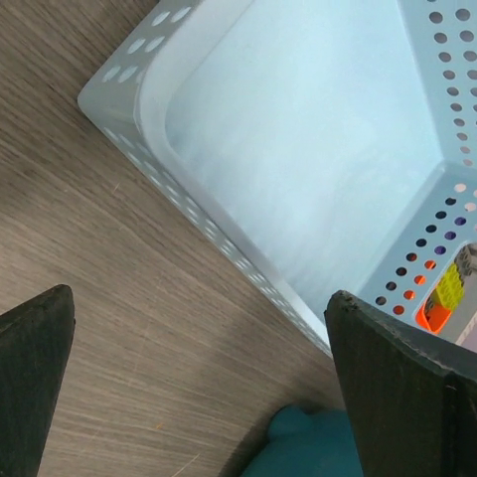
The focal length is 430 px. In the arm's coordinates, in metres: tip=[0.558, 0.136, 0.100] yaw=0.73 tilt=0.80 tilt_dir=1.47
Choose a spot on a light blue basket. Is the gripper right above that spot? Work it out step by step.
Light blue basket: pixel (340, 124)
Spot straight below the gripper: (104, 235)
Gap right in the image ≈ 0.162 m
Gap up in the image ≈ 0.042 m
Image right, in the arm's axes = (cos(yaw), sin(yaw)) = (cos(0.73), sin(0.73)) = (0.745, 0.667)
Image up, in the arm's axes = (-sin(yaw), cos(yaw)) = (-0.667, 0.745)
Move = gap right × image right + gap up × image up = 0.162 × (0.745, 0.667) + 0.042 × (-0.667, 0.745) = (0.093, 0.139) m
New position = tip + move = (0.558, 0.136) + (0.093, 0.139) = (0.651, 0.275) m
Length of the move = √(0.093² + 0.139²) = 0.167 m
Lined up (within 0.02 m)? 0.167 ≥ 0.02, so no
